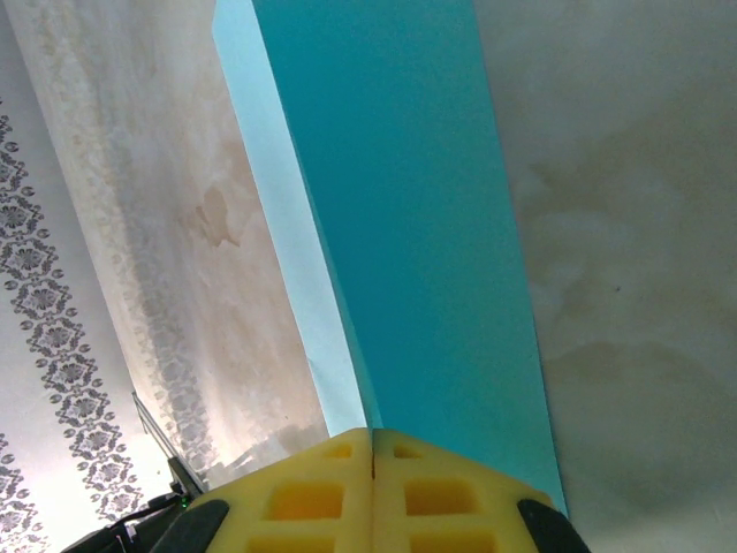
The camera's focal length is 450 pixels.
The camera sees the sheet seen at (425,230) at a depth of 9 cm.
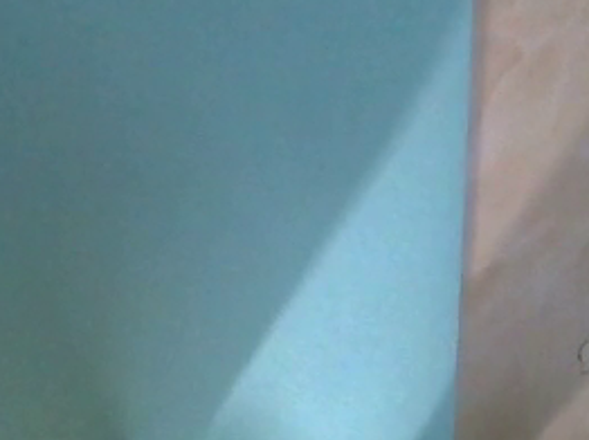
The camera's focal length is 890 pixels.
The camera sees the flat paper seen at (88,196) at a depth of 7 cm.
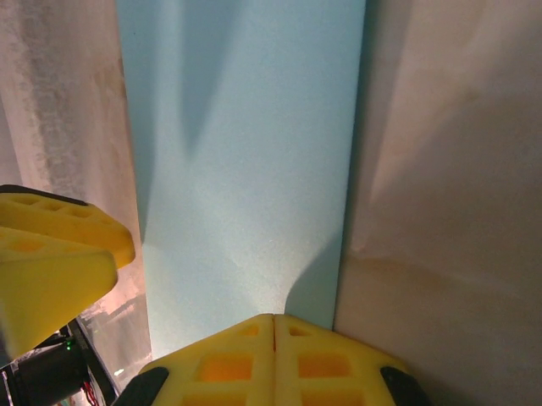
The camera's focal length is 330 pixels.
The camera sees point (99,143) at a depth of 18 cm.
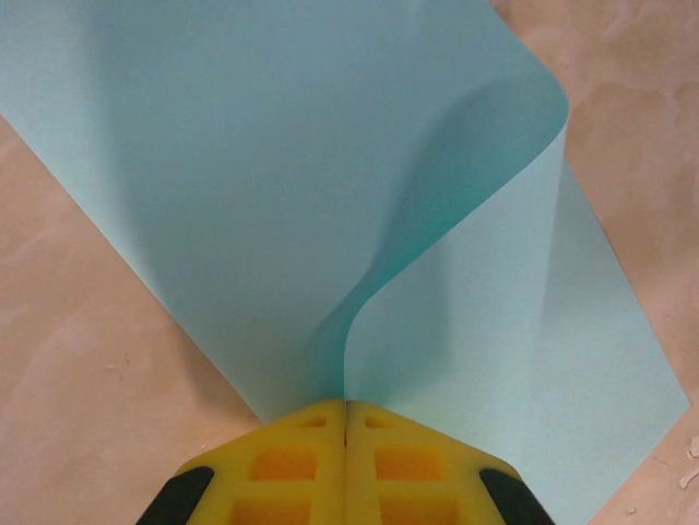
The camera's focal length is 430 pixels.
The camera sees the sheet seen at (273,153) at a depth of 9 cm.
